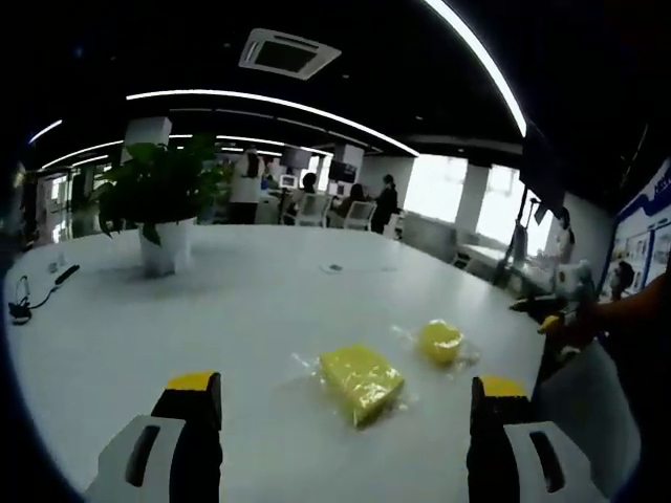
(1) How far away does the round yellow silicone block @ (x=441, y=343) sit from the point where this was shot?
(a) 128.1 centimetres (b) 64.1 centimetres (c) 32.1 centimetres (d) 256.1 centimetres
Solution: c
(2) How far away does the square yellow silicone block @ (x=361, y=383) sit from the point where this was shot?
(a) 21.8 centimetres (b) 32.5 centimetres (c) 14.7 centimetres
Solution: a
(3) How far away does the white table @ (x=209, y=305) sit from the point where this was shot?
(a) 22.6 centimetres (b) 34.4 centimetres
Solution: b
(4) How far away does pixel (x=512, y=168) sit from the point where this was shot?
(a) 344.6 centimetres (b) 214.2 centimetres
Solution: a
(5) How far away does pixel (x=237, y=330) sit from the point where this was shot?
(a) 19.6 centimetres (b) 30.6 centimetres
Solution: b
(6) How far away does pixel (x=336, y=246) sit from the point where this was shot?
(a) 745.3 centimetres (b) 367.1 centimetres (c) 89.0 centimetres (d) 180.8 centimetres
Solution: c
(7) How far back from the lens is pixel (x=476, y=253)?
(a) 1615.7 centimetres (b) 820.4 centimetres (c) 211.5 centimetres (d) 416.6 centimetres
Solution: c
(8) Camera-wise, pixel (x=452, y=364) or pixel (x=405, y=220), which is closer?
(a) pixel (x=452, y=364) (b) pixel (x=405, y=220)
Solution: a
